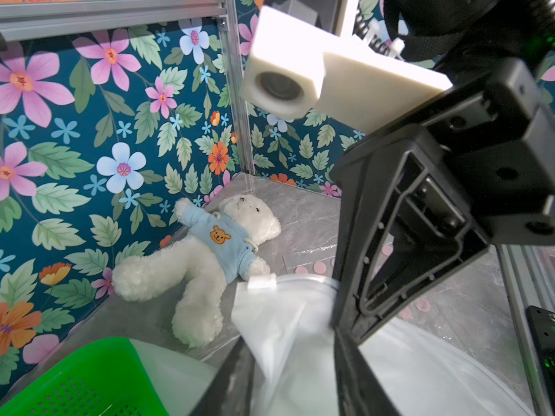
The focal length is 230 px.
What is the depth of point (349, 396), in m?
0.068
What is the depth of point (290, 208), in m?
0.641
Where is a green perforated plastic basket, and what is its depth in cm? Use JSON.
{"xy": [98, 382], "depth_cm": 29.9}
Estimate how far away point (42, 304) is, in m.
0.367
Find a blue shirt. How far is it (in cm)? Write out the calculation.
Pixel: (220, 231)
Opposite edges: (198, 207), (247, 270)
Size in pixels = sqrt((247 - 198)^2 + (270 - 207)^2) = 80 px
Physical size: about 15.6 cm
Depth = focal length * physical size / size in pixels = 230 * 15.6 / 80 = 44.9 cm
